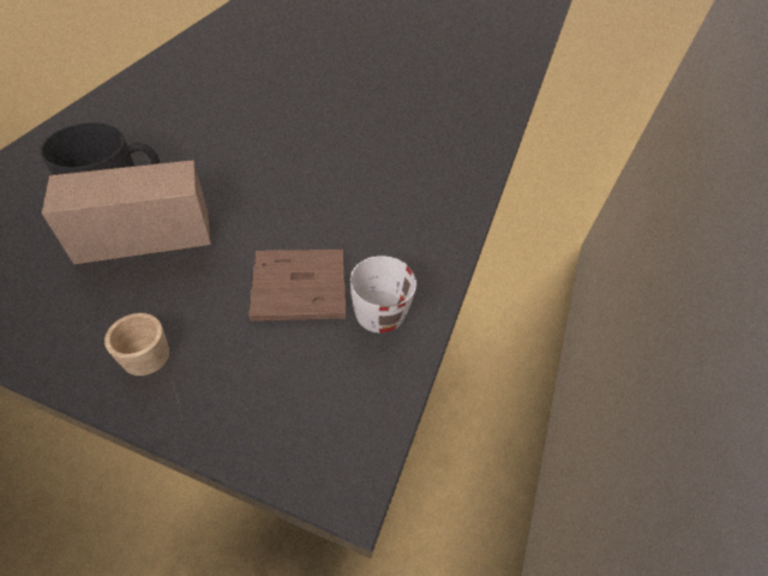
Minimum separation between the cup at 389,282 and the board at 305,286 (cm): 1
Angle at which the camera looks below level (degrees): 51
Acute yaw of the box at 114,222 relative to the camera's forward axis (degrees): 70
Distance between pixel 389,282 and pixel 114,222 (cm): 30
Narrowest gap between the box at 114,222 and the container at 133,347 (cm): 12
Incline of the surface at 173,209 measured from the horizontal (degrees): 90
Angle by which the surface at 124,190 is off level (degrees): 0
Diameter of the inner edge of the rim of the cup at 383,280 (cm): 6
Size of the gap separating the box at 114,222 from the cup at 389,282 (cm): 19
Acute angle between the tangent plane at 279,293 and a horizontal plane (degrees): 0
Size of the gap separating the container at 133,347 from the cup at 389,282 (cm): 18
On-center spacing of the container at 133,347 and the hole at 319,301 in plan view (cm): 18
